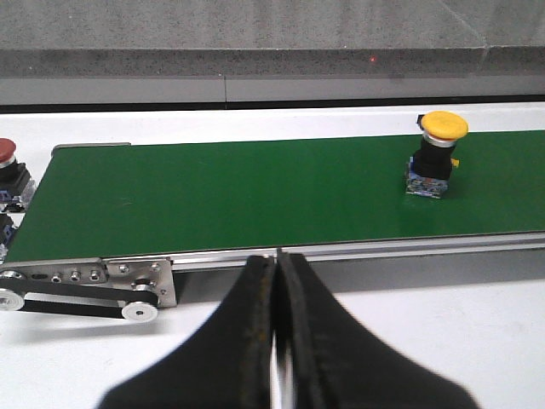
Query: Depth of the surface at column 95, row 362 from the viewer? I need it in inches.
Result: 13 inches
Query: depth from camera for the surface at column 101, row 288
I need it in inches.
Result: 13 inches
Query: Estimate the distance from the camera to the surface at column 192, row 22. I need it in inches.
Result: 25 inches
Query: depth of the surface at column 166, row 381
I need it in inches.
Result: 2 inches
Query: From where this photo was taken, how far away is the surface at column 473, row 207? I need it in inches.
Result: 15 inches
